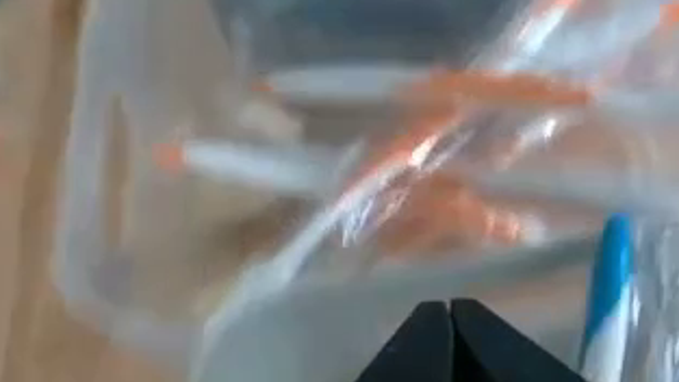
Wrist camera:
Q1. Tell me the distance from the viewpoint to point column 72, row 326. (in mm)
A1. 238 millimetres

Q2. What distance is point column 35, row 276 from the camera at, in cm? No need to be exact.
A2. 25 centimetres

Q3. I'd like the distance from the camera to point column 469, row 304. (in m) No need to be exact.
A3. 0.10 metres

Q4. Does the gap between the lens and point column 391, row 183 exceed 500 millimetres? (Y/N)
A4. N

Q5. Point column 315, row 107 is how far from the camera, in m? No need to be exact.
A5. 0.24 metres

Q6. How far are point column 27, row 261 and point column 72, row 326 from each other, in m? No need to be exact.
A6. 0.04 metres

